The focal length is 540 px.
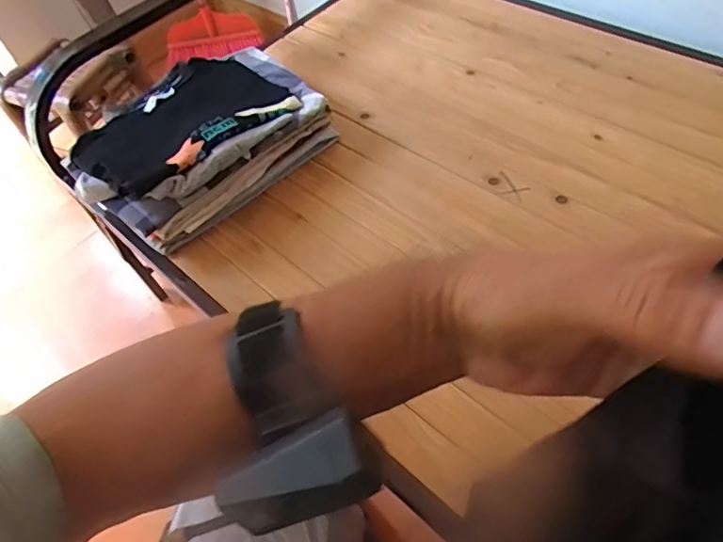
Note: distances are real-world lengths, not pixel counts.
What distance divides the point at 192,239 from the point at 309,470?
0.60m

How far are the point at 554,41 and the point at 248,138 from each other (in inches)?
22.20

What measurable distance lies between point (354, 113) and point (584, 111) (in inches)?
13.90

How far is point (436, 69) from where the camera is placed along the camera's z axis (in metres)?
0.92

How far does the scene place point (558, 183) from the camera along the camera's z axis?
718 millimetres

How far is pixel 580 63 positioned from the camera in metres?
0.88

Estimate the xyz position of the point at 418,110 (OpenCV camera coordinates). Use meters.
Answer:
(0.091, -0.256, 0.858)

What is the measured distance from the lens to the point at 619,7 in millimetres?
1228

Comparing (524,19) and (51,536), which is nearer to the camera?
(51,536)

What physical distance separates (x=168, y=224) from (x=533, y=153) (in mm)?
514

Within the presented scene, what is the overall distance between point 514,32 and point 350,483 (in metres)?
0.95

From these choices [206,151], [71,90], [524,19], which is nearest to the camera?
[206,151]

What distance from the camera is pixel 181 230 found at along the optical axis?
724mm

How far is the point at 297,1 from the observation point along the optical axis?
1368mm

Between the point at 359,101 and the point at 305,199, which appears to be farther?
the point at 359,101

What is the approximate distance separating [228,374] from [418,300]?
9.1cm

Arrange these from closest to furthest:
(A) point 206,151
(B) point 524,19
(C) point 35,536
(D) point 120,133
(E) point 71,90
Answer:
(C) point 35,536 < (A) point 206,151 < (D) point 120,133 < (B) point 524,19 < (E) point 71,90

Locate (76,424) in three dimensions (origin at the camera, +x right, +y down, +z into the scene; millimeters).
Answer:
(-130, 70, 245)

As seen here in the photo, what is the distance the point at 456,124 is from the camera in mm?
826

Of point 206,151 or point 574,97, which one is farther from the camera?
point 574,97

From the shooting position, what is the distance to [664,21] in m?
1.23

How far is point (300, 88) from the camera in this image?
32.39 inches

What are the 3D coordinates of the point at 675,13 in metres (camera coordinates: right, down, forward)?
(0.708, -0.580, 1.211)
